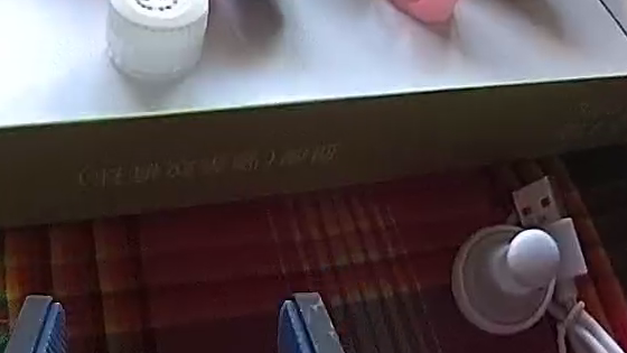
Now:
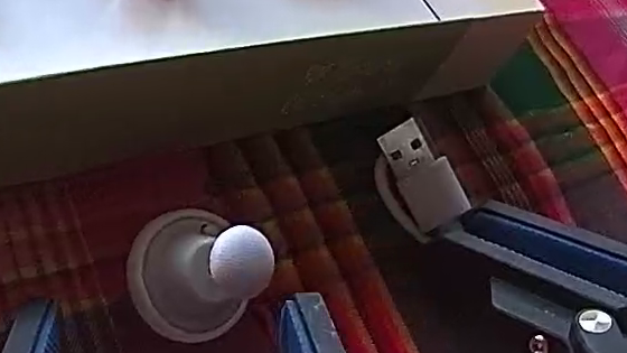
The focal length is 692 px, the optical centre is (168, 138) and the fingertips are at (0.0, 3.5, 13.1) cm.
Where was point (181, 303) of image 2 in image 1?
[492, 296]
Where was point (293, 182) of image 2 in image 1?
[556, 200]
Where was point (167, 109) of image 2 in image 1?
[457, 132]
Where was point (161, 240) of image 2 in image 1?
[484, 240]
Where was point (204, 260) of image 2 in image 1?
[511, 252]
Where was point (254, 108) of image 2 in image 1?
[522, 136]
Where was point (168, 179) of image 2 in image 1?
[461, 191]
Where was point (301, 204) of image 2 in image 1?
[566, 218]
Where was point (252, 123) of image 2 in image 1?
[518, 150]
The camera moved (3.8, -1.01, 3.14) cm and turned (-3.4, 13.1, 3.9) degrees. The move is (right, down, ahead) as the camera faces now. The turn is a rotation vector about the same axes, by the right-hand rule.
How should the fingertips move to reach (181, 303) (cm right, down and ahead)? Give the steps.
Same point in image 1: (492, 296)
Lens distortion: too large to triangulate
Estimated depth ≈ 12.6 cm
Right of the camera = (x - centre x) · depth / focal length = (181 - 168) · 12.6 / 692 = 0.2 cm
Down from the camera = (y - centre y) · depth / focal length = (303 - 138) · 12.6 / 692 = 3.0 cm
Offset = (right, down, depth) - fingertips = (0.2, 3.0, 12.6) - (0.0, 3.5, 13.1) = (0.2, -0.5, -0.5) cm
Between the fingers? yes
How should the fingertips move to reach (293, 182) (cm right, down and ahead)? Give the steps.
Same point in image 1: (556, 200)
Lens distortion: too large to triangulate
Estimated depth ≈ 16.6 cm
Right of the camera = (x - centre x) · depth / focal length = (293 - 168) · 16.6 / 692 = 3.0 cm
Down from the camera = (y - centre y) · depth / focal length = (182 - 138) · 16.6 / 692 = 1.1 cm
Offset = (right, down, depth) - fingertips = (3.0, 1.1, 16.6) - (0.0, 3.5, 13.1) = (3.0, -2.4, 3.5) cm
Between the fingers? no
